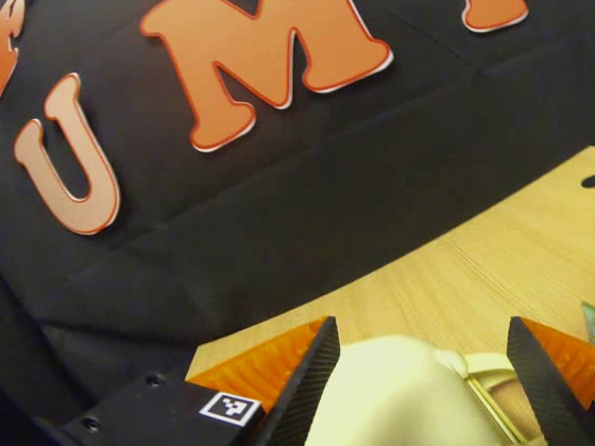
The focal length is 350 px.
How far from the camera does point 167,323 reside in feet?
2.616

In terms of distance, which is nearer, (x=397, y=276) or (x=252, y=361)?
(x=252, y=361)

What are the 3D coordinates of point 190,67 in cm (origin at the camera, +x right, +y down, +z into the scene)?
(-20.5, -28.0, 51.2)

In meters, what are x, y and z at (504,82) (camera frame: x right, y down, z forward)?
(0.360, -0.290, 0.479)

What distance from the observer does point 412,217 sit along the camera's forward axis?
2.018ft

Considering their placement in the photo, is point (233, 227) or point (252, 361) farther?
point (233, 227)

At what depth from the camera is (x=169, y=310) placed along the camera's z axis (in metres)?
0.773

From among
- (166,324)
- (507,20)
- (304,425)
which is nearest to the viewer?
(304,425)

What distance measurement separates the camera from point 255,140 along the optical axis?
565mm

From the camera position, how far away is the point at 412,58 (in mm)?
482

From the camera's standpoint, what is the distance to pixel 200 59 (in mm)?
504

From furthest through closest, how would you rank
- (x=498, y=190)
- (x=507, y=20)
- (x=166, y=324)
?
(x=166, y=324), (x=498, y=190), (x=507, y=20)

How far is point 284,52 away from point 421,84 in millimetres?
242

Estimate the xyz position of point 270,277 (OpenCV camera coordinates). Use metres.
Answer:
(-0.060, 0.126, 0.693)

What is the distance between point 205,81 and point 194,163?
0.160 meters

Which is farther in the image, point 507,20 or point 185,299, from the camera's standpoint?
point 185,299

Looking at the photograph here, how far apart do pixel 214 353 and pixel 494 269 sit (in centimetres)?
68.1

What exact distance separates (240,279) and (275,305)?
0.101 metres

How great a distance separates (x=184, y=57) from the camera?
505 millimetres

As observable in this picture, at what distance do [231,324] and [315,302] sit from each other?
0.221 m

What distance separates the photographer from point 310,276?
0.689 metres

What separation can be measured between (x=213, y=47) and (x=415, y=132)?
0.393m

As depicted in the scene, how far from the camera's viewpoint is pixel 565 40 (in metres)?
0.422
